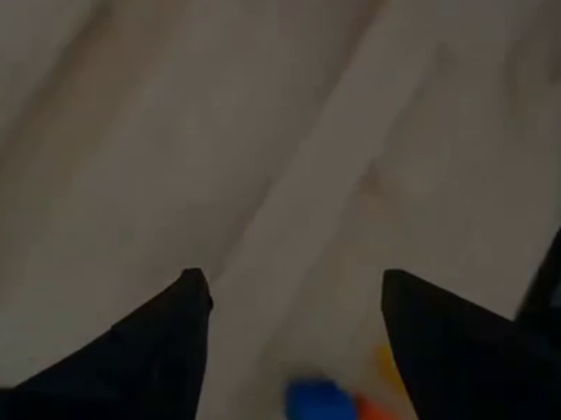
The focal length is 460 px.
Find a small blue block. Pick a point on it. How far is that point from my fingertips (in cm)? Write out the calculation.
Where the fingertips would meet: at (300, 288), depth: about 11.0 cm
Small blue block: at (319, 402), depth: about 25.5 cm
Forward = object depth - fingertip depth = 25.5 - 11.0 = 14.5 cm
Right of the fingertips: about 2.4 cm
Down from the fingertips: about 9.0 cm
Straight-line distance = sqrt(forward^2 + right^2 + down^2) = sqrt(14.5^2 + 2.4^2 + 9.0^2) = 17.2 cm
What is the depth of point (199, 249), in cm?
26.4
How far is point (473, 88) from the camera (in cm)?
30.7
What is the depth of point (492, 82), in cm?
31.1
